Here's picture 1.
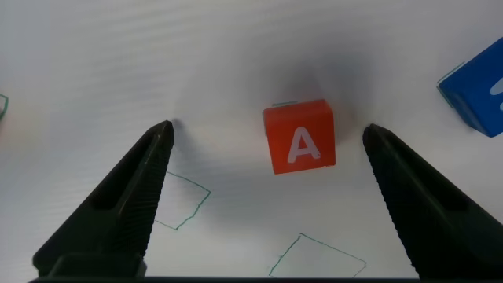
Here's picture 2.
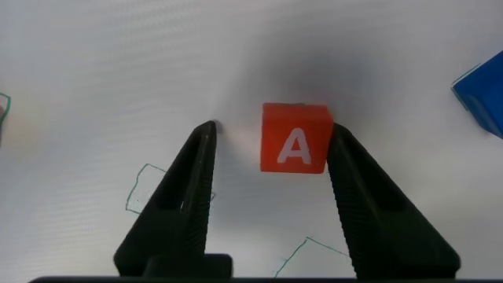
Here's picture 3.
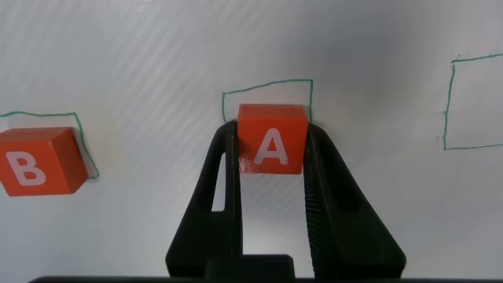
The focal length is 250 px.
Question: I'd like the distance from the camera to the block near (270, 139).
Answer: 0.11 m, roughly.

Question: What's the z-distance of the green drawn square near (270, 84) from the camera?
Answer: About 0.12 m from the camera.

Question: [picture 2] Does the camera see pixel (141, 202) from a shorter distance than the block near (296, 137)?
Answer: no

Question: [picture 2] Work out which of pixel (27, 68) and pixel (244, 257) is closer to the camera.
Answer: Pretty sure it's pixel (27, 68).

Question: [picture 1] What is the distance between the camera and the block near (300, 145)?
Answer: Approximately 0.11 m.

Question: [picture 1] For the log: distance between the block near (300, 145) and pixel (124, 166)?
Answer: ~0.07 m

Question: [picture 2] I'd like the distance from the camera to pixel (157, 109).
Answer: Pixel (157, 109) sits about 0.12 m away.

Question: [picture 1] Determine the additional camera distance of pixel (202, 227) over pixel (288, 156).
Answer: About 0.04 m further away.

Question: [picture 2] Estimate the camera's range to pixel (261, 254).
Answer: 0.17 m, roughly.

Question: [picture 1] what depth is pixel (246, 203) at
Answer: It's about 0.15 m away.

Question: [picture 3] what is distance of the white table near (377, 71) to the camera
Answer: The depth is 0.12 m.

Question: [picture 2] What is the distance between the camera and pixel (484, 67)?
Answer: Maybe 0.11 m.

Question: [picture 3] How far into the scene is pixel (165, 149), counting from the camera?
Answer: 0.13 m or so.

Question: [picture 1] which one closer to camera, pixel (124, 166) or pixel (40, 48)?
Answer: Going with pixel (124, 166).

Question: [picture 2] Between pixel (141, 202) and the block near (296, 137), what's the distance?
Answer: About 0.10 m apart.

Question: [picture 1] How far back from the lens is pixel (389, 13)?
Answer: 0.10 m.

